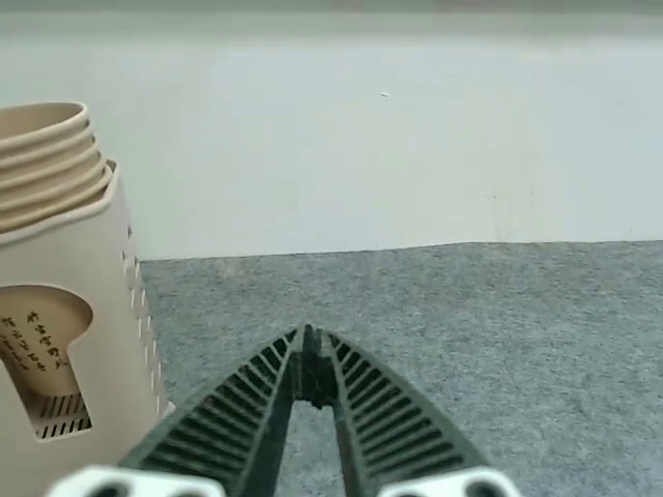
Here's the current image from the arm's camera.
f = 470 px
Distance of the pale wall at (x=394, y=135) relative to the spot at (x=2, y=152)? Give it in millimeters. Estimated: 342 millimeters.
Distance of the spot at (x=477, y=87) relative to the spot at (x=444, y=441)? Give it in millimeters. Estimated: 407 millimeters.
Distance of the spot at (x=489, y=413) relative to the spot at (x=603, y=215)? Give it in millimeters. Estimated: 313 millimeters.
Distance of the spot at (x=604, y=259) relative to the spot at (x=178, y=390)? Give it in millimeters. Estimated: 411 millimeters.
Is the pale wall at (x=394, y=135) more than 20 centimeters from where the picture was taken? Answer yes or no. Yes
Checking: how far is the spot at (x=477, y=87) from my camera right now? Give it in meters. It's 0.432 meters away.
